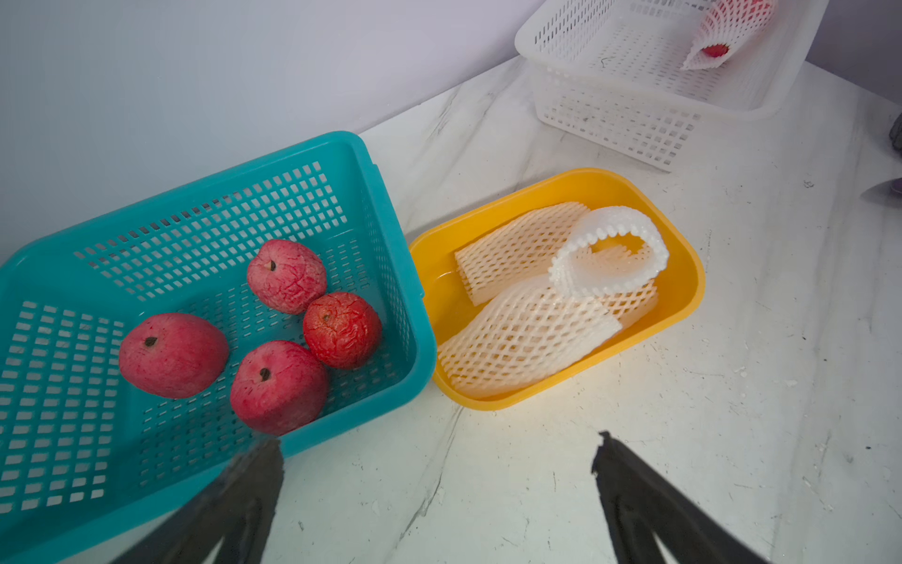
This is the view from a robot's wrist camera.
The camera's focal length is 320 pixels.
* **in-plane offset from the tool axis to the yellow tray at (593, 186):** Right 15.4 centimetres / up 1.9 centimetres
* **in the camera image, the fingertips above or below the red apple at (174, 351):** Below
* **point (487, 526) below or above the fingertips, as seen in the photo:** Below
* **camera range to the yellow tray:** 32.6 centimetres
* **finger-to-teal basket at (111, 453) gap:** 38.3 centimetres
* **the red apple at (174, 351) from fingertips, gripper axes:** Left 23.5 centimetres / down 9.0 centimetres / forward 15.7 centimetres
